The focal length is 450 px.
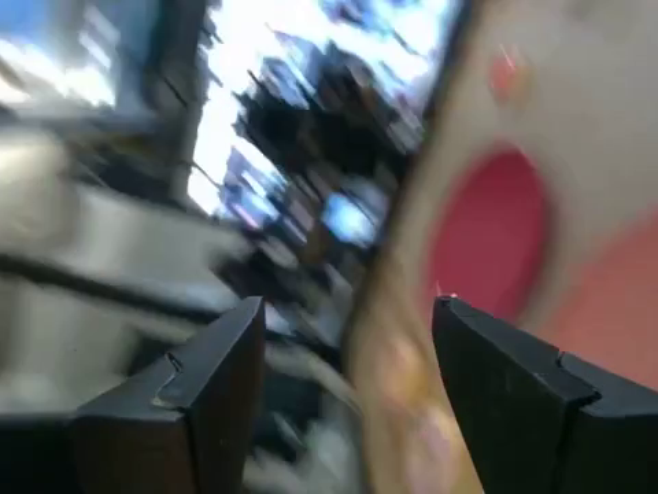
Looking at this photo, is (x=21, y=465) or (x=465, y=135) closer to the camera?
(x=21, y=465)

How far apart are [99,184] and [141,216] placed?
42.4 centimetres

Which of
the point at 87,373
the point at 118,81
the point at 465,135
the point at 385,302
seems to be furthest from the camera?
the point at 118,81

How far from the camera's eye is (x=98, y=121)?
3.557 meters

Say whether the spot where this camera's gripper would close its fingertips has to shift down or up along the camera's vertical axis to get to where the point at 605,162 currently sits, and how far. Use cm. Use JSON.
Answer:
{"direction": "up", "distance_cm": 7.8}

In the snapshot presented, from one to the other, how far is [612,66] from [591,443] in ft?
1.219

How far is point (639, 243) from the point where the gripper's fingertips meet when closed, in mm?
208

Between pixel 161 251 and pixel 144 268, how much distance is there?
18.1 cm

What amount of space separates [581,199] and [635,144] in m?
0.050

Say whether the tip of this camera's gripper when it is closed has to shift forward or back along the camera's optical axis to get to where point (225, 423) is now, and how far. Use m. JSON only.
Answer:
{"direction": "back", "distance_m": 0.037}

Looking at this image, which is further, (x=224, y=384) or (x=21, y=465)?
(x=224, y=384)

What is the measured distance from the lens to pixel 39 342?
2889 mm

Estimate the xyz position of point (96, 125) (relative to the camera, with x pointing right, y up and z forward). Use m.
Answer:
(-1.886, 0.984, 3.555)

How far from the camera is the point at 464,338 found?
91mm

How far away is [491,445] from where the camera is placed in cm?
8.2

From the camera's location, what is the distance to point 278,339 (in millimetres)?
786

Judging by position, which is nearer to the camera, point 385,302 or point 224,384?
point 224,384

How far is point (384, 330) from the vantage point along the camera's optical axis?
66.0 centimetres

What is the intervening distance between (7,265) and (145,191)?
294.6cm

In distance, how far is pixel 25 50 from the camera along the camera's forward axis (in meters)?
2.836

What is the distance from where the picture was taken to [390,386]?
22.93 inches

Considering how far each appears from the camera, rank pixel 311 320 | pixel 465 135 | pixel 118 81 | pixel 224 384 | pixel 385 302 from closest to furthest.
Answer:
pixel 224 384 < pixel 465 135 < pixel 385 302 < pixel 311 320 < pixel 118 81

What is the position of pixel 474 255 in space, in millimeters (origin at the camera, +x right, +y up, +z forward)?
(147, -9, 454)

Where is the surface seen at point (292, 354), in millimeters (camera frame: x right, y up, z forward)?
(-64, -189, 784)

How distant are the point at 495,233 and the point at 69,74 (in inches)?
140.57

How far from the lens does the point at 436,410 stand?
0.409 m

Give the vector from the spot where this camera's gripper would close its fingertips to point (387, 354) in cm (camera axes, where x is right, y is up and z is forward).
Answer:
(7.3, -13.1, 51.6)
